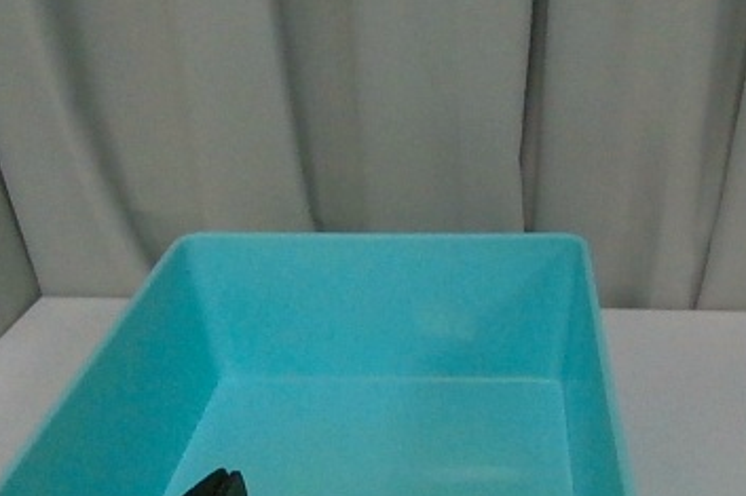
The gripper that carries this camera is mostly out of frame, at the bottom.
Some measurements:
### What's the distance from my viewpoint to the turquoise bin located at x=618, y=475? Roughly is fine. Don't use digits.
Three hundred fifteen millimetres.

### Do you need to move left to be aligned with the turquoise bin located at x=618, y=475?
Nope.

